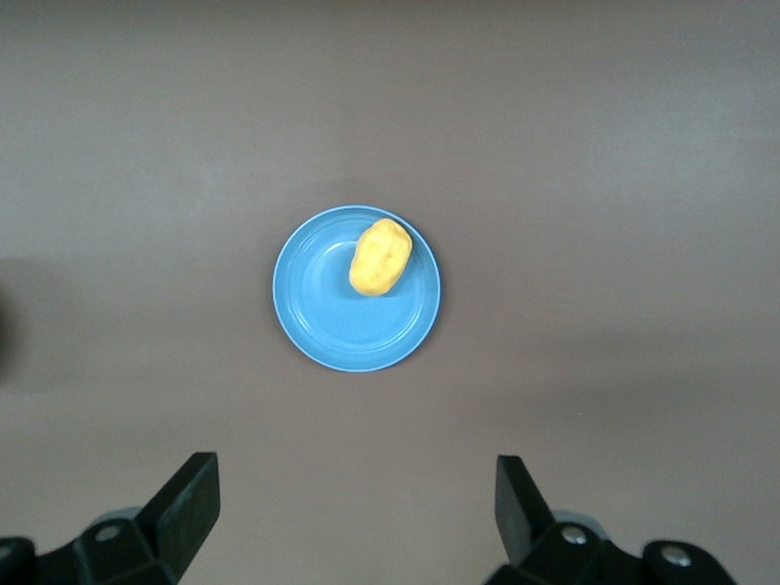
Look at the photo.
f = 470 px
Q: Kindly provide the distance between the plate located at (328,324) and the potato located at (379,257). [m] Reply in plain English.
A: Straight-line distance, the plate located at (328,324) to the potato located at (379,257): 0.116 meters.
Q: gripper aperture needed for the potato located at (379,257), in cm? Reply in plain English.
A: The potato located at (379,257) measures 5.9 centimeters across.
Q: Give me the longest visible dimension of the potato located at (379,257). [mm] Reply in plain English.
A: The longest side of the potato located at (379,257) is approximately 92 millimeters.
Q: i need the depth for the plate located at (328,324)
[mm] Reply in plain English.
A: The estimated depth of the plate located at (328,324) from the camera is 582 millimeters.
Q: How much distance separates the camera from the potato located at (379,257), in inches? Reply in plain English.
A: The distance from the camera to the potato located at (379,257) is 20.7 inches.
